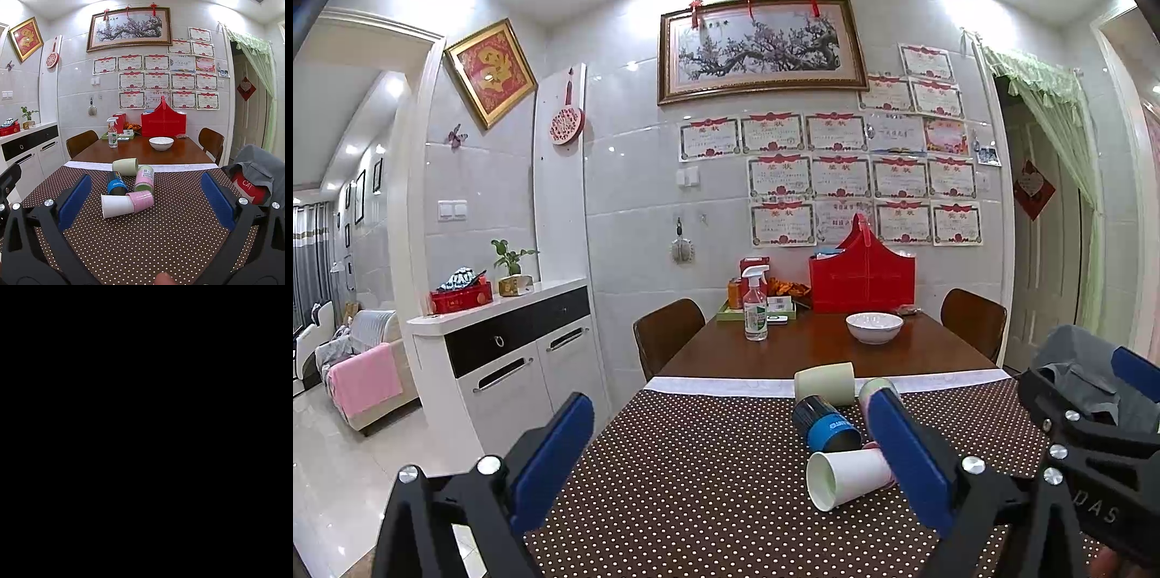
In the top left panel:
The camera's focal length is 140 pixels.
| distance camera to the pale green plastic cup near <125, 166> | 54.8 cm |
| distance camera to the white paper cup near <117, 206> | 32.5 cm |
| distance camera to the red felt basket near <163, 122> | 119.0 cm |
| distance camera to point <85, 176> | 10.5 cm |
